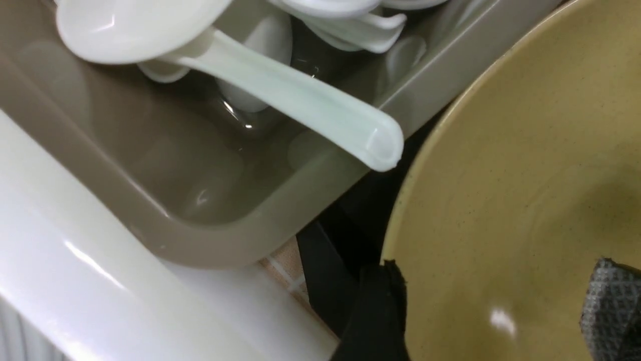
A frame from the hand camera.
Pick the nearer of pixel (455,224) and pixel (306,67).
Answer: Pixel (455,224)
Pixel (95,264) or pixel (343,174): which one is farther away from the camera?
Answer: Pixel (343,174)
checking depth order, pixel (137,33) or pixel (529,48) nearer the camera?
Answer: Pixel (529,48)
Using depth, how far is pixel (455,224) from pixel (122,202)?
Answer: 124 mm
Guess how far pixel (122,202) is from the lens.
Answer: 138 mm
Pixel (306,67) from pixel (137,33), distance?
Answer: 80 mm
